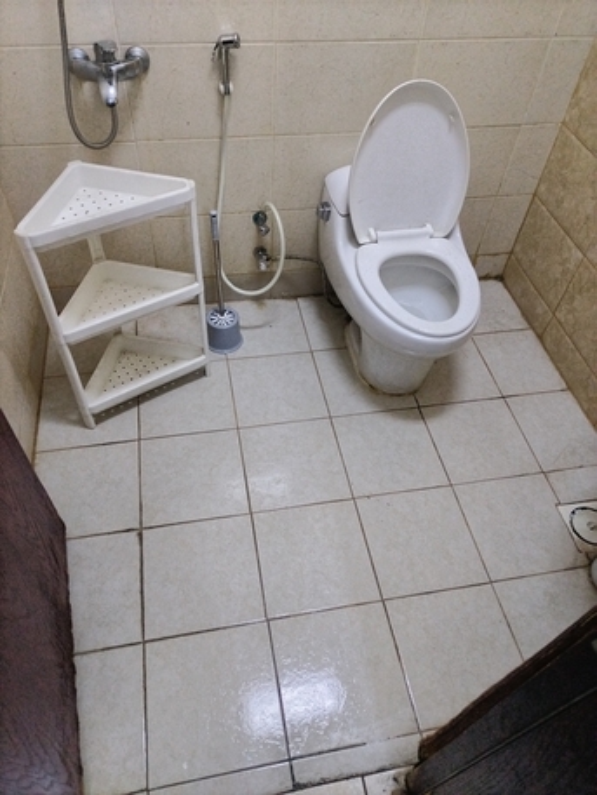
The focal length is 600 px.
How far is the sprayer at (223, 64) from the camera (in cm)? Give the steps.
Opposite edges: (234, 33), (222, 97)
Physical span ≈ 17.0 cm
Apparent span = √((234 − 222)² + (97 − 33)²) = 65 px
Depth = focal length × physical span / apparent span = 600 × 17.0 / 65 = 156.9 cm
